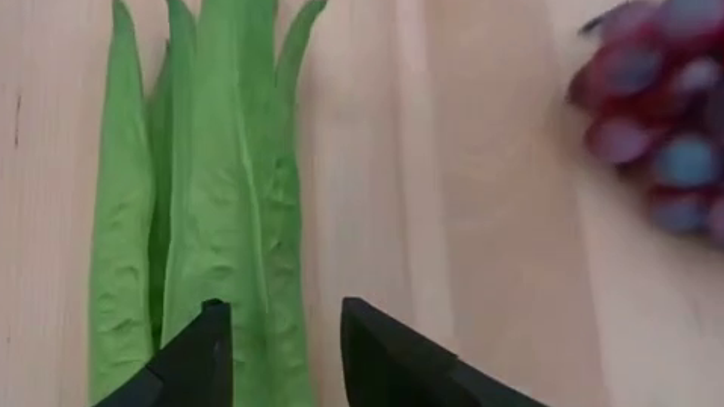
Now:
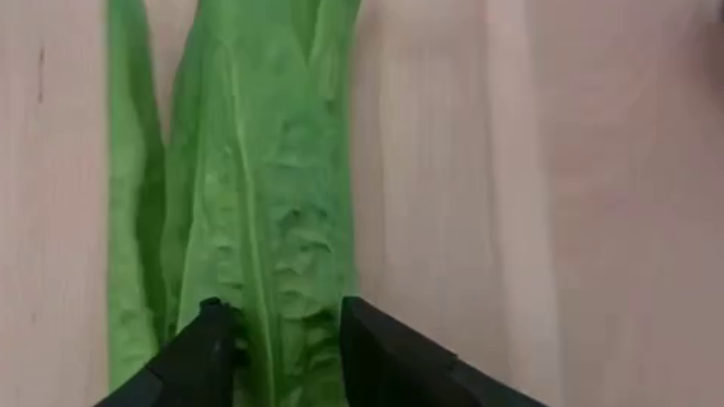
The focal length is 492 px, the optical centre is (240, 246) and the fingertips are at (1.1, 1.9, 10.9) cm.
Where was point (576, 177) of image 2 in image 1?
[467, 218]
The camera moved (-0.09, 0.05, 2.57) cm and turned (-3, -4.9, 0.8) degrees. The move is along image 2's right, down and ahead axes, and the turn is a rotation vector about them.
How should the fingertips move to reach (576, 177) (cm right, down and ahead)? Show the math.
Match in image 1: (467, 218)
Lens distortion: small
With the camera's turn undone = (467, 218) rotated by (3, 4.9, -0.8) degrees = (521, 187)
Shift in x = 521 - 576 = -55 px
Pixels from centre = 521 - 240 = 281 px
Depth = (focal length × move right - pixels from centre × move ahead) / shift = (492 × (-0.09) - 281 × 2.57) / (-55) = (-44.28 - 722.17) / (-55) = -766.45 / (-55) = 13.9 cm
Right of the camera = (x - centre x) × depth / focal length = (576 - 240) × 13.9 / 492 = 9.5 cm
Down from the camera = (y - centre y) × depth / focal length = (177 - 246) × 13.9 / 492 = -1.9 cm
Offset = (right, down, depth) - fingertips = (9.5, -1.9, 13.9) - (1.1, 1.9, 10.9) = (8.4, -3.8, 3.0) cm
Between the fingers? no
